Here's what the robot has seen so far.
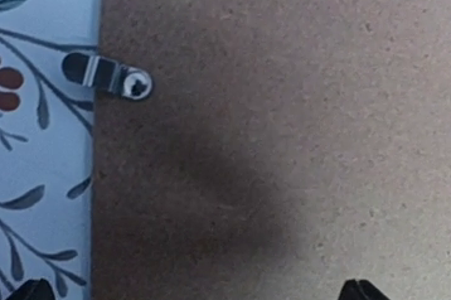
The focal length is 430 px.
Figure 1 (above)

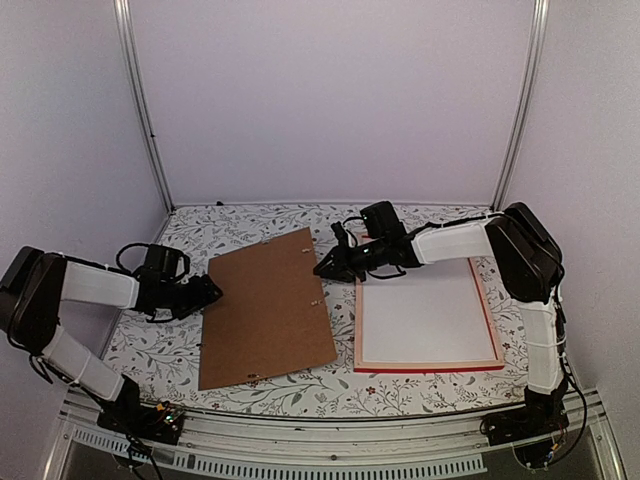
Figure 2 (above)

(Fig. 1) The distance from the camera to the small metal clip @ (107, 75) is 0.11 metres.
